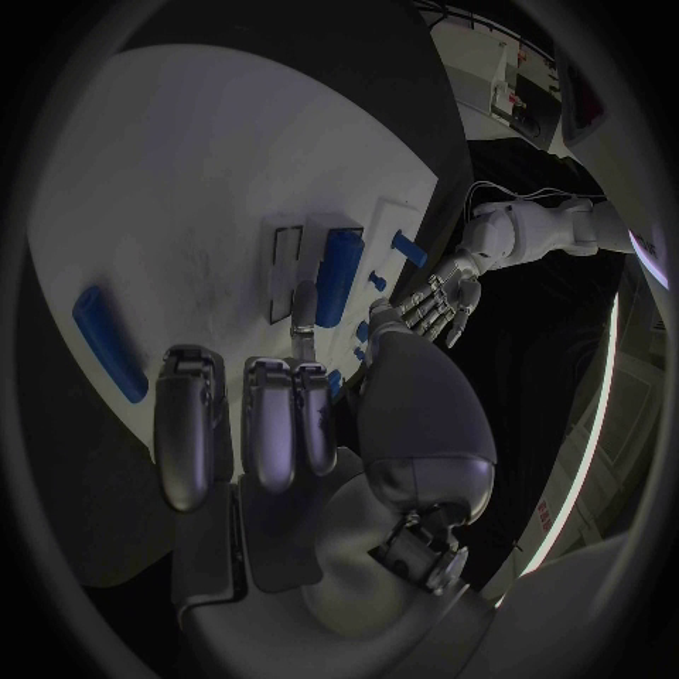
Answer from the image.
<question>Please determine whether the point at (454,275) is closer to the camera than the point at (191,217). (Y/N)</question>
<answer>N</answer>
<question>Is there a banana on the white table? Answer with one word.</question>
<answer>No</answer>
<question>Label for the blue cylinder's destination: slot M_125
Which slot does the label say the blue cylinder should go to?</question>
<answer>Slot M_125</answer>
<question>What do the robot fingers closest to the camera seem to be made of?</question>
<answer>They seem to be made of smooth grey metal or metallic-looking plastic.</answer>
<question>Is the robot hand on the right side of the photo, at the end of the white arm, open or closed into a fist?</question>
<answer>It is open, with its fingers extended.</answer>
